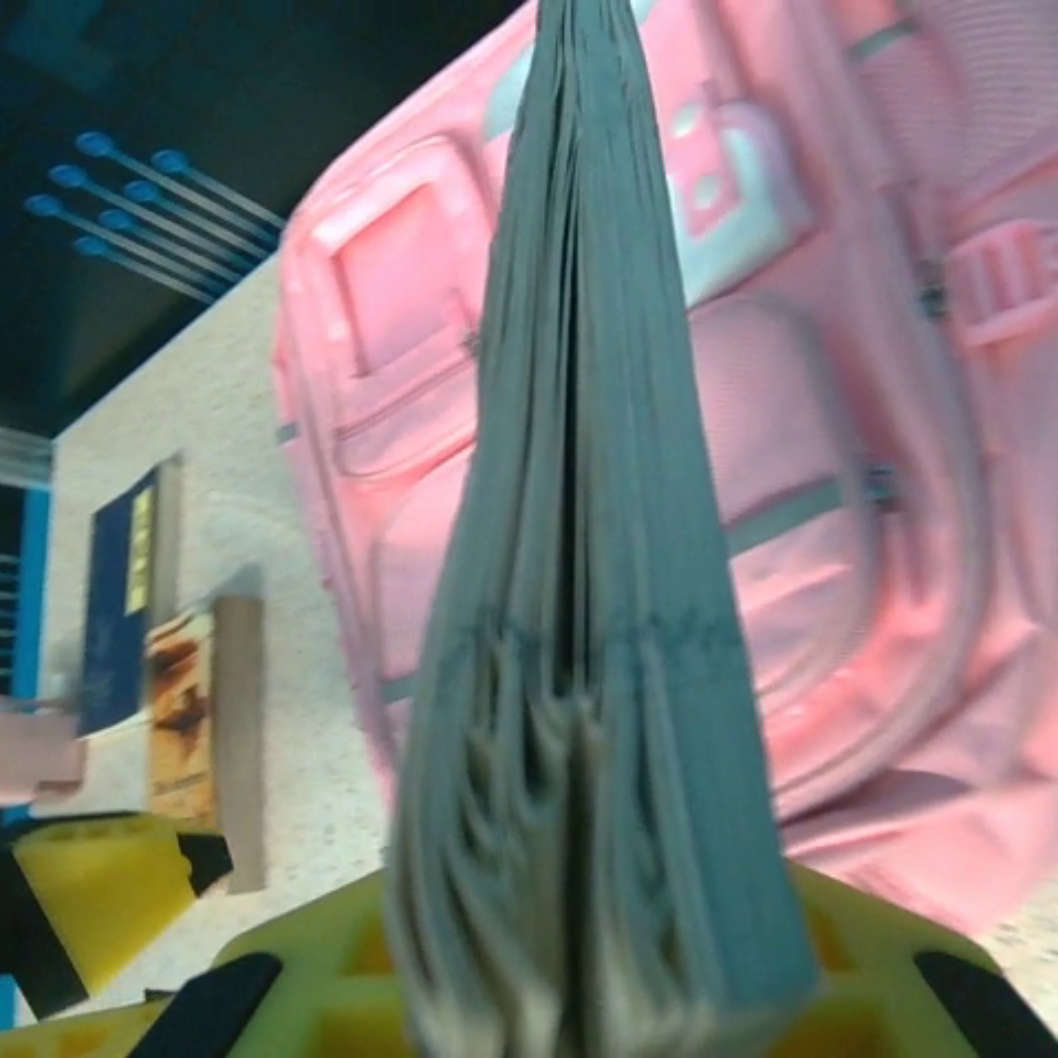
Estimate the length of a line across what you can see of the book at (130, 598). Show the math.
Physical size ~ 18.7 cm
Endpoints: (120, 728), (140, 480)
Apparent size = sqrt((140 - 120)**2 + (728 - 480)**2) = 249 px
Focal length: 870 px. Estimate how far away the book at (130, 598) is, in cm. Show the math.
Depth = focal length * physical size / apparent size = 870 * 18.7 / 249 = 65.3 cm
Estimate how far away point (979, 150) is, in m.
0.27
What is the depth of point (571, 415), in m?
0.07
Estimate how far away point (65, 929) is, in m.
0.28
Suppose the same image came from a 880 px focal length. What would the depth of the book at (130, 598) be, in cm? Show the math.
Depth = focal length * physical size / apparent size = 880 * 18.7 / 249 = 66.1 cm
